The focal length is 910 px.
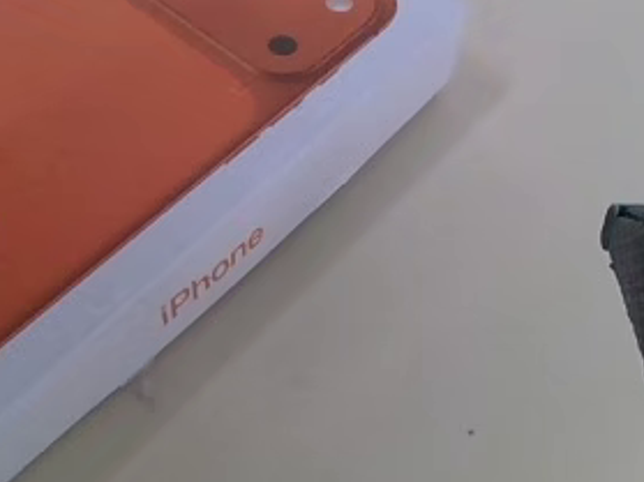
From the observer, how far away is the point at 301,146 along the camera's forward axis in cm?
18.8

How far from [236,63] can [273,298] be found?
0.053 m

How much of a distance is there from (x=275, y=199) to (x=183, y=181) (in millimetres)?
20

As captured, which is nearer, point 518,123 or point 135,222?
point 135,222

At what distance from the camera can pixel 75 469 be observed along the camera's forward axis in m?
0.169

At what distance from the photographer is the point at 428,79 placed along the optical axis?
223 mm

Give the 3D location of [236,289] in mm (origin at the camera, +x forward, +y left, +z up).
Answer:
(195, 18, -10)

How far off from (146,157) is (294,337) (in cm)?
4.8

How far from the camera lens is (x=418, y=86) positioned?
22.0 centimetres

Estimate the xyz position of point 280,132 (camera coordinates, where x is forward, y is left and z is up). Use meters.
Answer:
(0.190, 0.009, 0.023)

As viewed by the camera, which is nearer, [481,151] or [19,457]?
[19,457]

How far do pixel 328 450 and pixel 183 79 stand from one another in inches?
3.30

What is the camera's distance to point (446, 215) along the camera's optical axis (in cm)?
21.3

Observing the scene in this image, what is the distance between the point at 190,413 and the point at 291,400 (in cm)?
2.0

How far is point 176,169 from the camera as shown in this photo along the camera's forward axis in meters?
0.182

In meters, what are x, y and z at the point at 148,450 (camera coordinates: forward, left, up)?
(0.173, 0.033, -0.040)

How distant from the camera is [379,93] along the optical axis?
0.204m

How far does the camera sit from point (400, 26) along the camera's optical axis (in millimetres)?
212

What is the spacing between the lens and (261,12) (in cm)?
21.0

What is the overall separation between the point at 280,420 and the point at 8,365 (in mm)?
54
